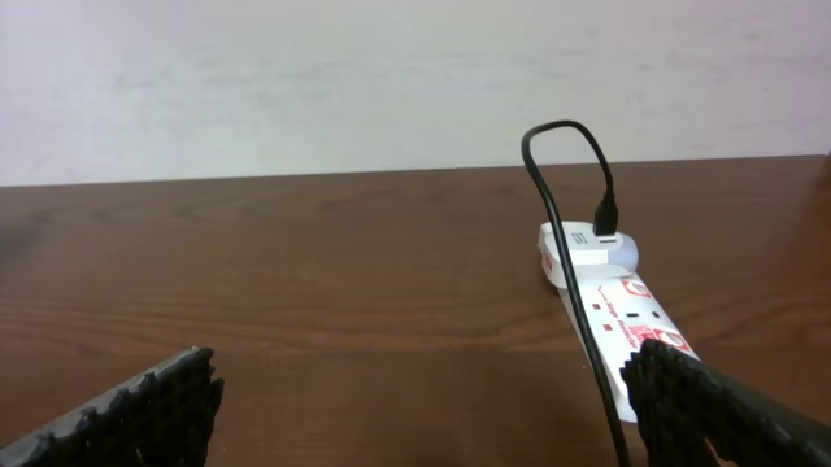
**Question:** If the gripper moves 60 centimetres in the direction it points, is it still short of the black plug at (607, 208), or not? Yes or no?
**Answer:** No

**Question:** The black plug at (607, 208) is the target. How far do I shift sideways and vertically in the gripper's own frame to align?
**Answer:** Right 15.2 centimetres / down 4.9 centimetres

